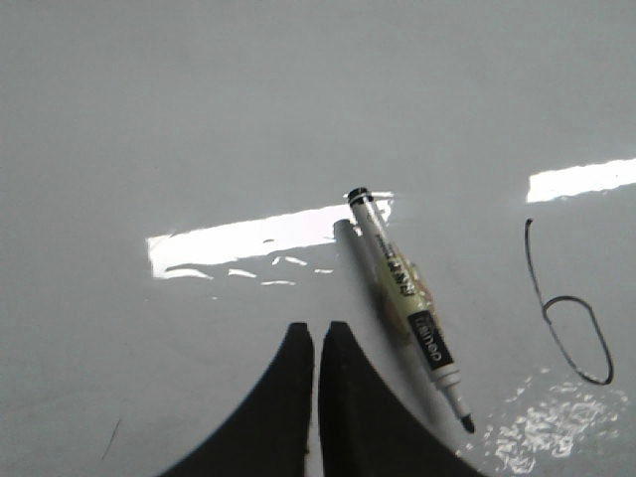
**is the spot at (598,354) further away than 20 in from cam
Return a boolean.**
False

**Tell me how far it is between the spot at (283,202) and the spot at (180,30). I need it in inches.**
5.7 in.

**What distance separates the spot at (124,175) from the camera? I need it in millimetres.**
276 mm.

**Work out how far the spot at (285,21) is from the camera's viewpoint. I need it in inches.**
14.5 in.

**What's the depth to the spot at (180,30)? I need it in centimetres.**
33.7 cm.

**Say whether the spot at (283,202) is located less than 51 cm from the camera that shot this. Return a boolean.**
True

